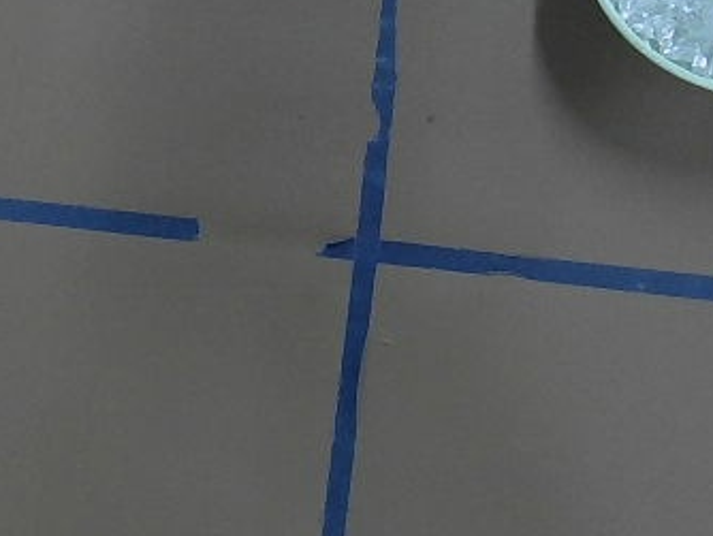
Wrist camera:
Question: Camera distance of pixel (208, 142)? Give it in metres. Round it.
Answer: 0.42 metres

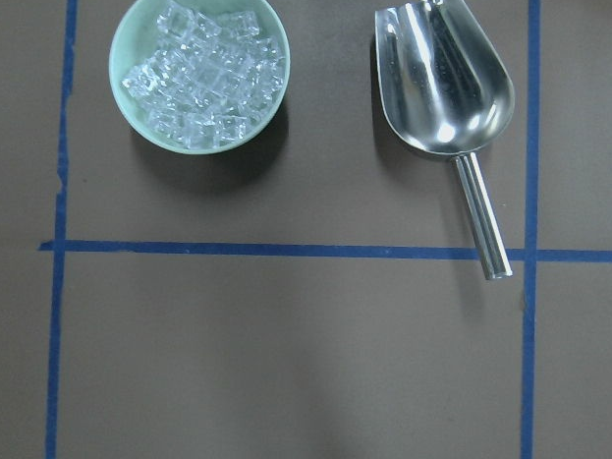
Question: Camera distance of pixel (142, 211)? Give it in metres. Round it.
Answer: 0.39 metres

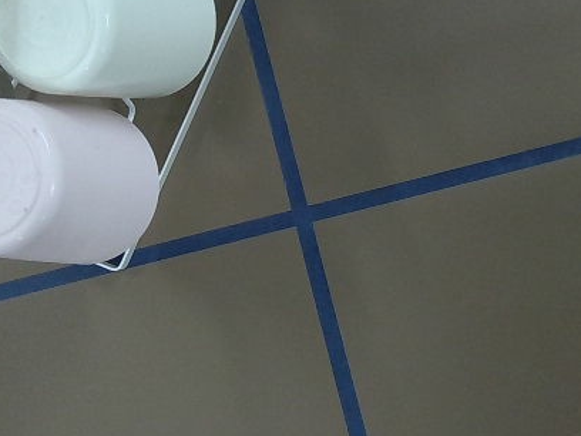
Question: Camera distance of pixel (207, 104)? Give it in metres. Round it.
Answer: 0.40 metres

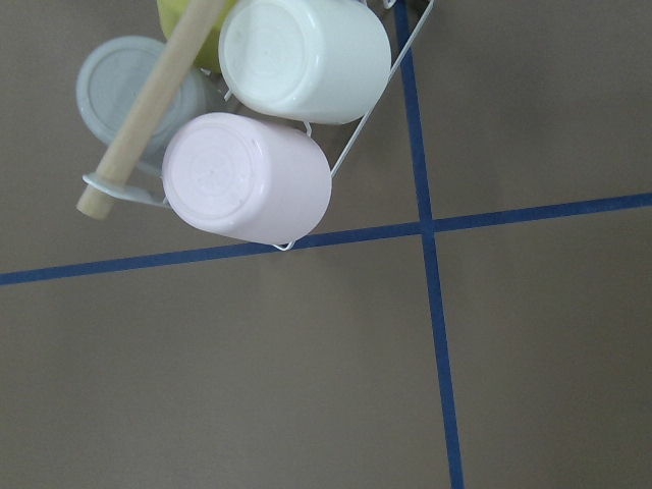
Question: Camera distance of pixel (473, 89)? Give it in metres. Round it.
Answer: 0.37 metres

